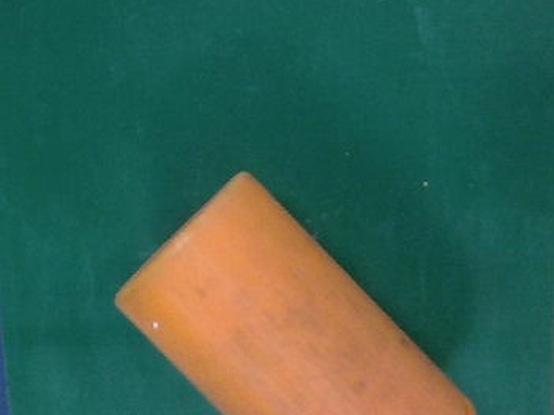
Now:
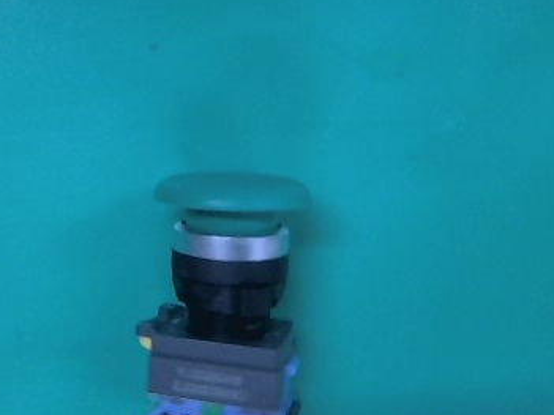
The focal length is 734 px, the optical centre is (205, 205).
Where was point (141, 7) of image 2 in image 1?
out of view
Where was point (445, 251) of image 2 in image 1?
out of view
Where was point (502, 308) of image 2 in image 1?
out of view
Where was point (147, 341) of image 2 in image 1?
out of view
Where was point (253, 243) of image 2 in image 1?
out of view
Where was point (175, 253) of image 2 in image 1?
out of view
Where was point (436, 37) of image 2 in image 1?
out of view
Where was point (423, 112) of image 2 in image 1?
out of view
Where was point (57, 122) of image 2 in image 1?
out of view
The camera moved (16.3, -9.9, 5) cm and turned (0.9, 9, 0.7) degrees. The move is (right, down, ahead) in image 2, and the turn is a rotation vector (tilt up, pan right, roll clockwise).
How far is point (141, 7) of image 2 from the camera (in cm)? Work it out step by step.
Match in image 1: out of view, so can't triangulate
Estimated depth ≈ 19.3 cm
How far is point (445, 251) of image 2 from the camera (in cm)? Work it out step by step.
Match in image 1: out of view, so can't triangulate
Estimated depth ≈ 20.6 cm
